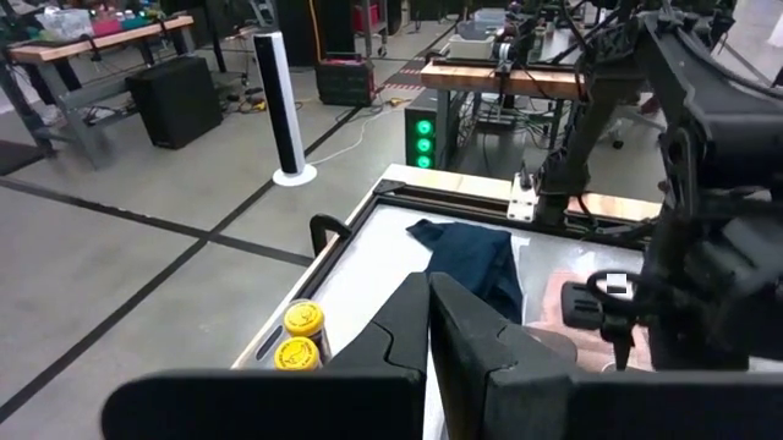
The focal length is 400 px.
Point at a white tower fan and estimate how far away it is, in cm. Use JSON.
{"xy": [284, 110], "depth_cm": 250.8}
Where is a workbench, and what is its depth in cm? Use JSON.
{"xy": [85, 37], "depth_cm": 283.9}
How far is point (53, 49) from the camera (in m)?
2.619
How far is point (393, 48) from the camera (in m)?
5.613
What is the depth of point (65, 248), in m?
2.297
